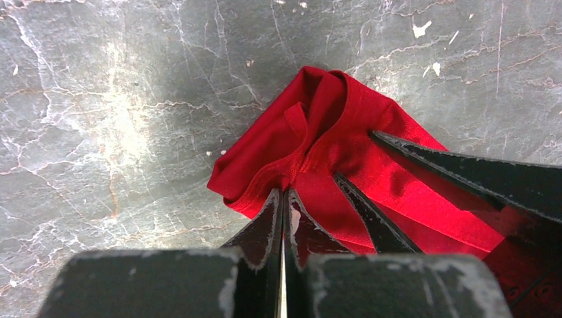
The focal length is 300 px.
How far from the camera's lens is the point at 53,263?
15.0 centimetres

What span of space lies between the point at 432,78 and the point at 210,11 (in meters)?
0.123

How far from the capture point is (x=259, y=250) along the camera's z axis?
0.078 m

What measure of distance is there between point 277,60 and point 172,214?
0.310 feet

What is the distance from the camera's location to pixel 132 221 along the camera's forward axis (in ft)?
0.498

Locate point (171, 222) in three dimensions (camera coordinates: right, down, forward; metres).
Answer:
(-0.058, 0.034, 0.158)

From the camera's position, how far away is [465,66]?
0.167 metres

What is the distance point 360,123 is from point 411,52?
46 millimetres

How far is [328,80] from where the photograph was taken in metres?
0.140

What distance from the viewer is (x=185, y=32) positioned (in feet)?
0.401

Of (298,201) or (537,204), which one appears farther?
(298,201)

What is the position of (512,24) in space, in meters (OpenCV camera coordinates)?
(0.131, -0.076, 0.164)

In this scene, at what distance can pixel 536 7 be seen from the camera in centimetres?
16.4

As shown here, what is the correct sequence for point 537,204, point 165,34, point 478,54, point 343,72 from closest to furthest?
point 537,204, point 165,34, point 343,72, point 478,54

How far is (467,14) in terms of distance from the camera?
0.504ft

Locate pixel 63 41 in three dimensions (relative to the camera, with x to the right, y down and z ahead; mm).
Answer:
(-82, -44, 113)

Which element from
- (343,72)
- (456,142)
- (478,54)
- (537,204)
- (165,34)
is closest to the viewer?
(537,204)

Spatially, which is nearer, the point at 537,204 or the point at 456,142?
the point at 537,204

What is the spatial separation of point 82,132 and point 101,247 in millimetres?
62

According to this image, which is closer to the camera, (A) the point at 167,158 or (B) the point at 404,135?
(A) the point at 167,158

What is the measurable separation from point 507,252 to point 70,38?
0.189 meters

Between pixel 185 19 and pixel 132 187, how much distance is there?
0.081 m

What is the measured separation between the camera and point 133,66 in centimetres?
12.3
